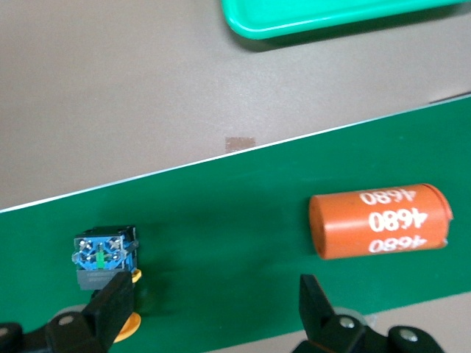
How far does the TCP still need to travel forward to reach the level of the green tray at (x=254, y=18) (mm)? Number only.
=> 126
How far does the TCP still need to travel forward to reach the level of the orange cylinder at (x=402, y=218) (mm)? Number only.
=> 21
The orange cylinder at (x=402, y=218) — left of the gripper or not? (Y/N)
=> N
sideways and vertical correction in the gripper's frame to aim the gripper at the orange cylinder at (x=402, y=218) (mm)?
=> 117 right, then 31 up
